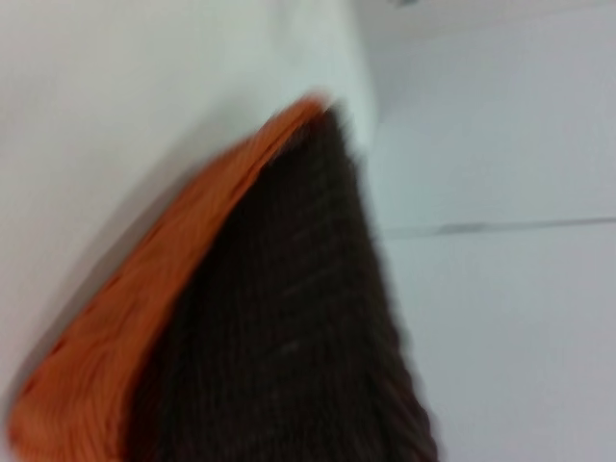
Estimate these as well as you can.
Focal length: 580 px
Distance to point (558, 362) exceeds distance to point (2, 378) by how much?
0.354 m

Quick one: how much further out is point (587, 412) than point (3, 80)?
0.331 m

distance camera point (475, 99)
0.724 m

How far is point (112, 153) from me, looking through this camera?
0.343 m

